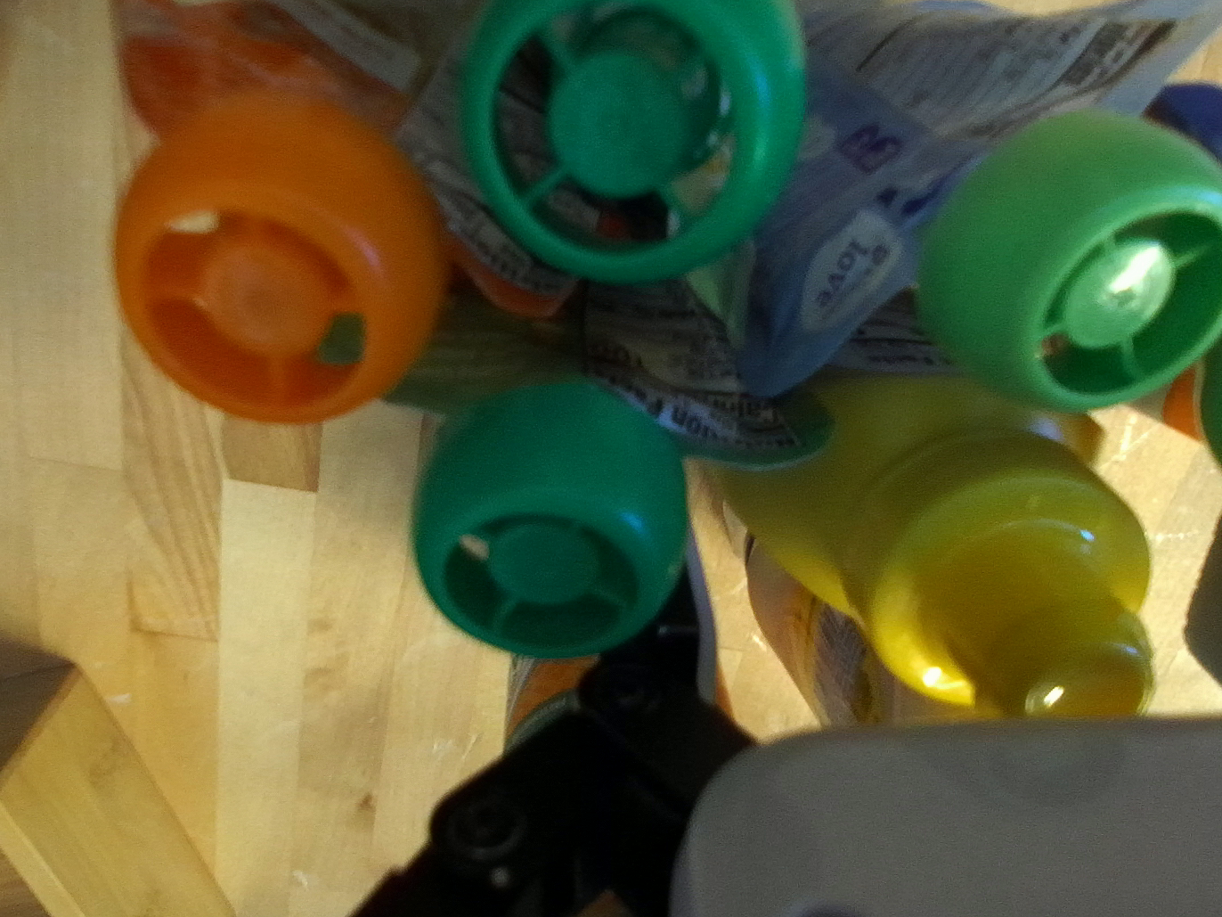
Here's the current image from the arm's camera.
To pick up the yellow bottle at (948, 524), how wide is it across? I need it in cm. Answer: 5.8
